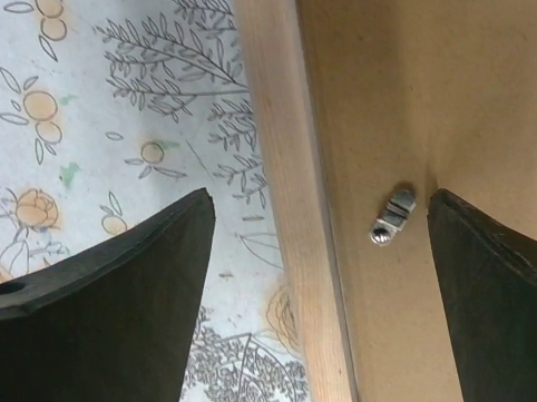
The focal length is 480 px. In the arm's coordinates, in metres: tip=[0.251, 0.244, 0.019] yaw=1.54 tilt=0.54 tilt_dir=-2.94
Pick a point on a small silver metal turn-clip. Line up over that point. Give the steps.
Small silver metal turn-clip: at (394, 215)
Where the gripper would land: (319, 201)
Offset right in the image ~ 0.023 m
Offset up in the image ~ -0.010 m
Image right, in the arm's axes = (cos(yaw), sin(yaw)) = (cos(1.54), sin(1.54)) = (0.031, 1.000)
Image up, in the arm's axes = (-sin(yaw), cos(yaw)) = (-1.000, 0.031)
Move = offset right * image right + offset up * image up = 0.023 * (0.031, 1.000) + (-0.010) * (-1.000, 0.031) = (0.011, 0.023) m
Goal = tip + move = (0.251, 0.244) + (0.011, 0.023) = (0.262, 0.267) m
Length of the move = sqrt(0.011**2 + 0.023**2) = 0.025 m
Already lined up (within 0.02 m)? 0.025 >= 0.02, so no
